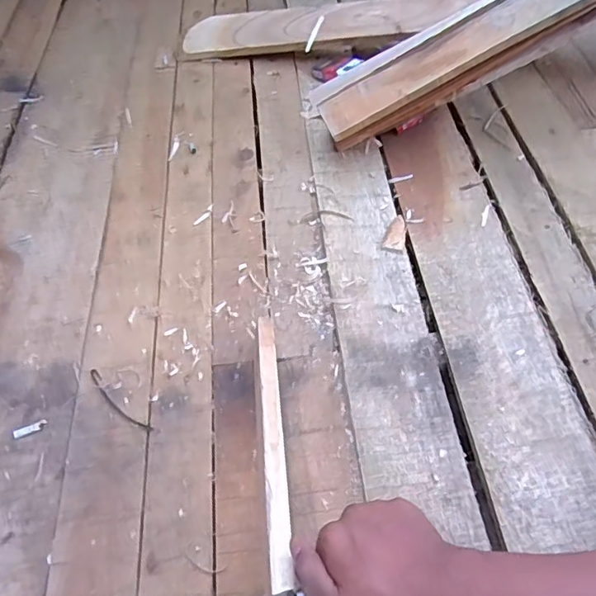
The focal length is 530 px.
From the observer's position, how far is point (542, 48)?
0.795m

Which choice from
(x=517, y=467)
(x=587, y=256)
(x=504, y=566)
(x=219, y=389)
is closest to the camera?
(x=504, y=566)

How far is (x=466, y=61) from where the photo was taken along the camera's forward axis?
75.1 cm

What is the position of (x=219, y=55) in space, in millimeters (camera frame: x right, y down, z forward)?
(-160, -496, 1081)

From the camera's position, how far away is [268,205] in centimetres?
81.4

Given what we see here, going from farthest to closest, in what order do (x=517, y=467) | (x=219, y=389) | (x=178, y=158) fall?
(x=178, y=158) → (x=219, y=389) → (x=517, y=467)

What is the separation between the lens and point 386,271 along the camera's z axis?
72.3cm

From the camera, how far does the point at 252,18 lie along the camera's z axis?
3.415 ft

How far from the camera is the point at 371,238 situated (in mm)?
758

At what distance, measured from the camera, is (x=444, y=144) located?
0.875 metres

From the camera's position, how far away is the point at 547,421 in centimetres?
59.5

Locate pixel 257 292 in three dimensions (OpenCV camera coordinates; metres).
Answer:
(-0.055, -0.007, 0.717)

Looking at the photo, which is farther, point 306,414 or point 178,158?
point 178,158

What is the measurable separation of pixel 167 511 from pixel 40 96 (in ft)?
2.904

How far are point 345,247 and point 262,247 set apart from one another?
12.1cm

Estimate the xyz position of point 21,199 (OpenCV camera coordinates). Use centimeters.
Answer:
(-45.9, -16.3, 87.6)

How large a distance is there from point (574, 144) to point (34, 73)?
1055 mm

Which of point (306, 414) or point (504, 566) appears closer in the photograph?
point (504, 566)

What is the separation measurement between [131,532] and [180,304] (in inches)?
11.35

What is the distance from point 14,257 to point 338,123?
53.5 centimetres

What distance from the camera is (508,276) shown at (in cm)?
71.8

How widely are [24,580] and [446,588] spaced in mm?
431
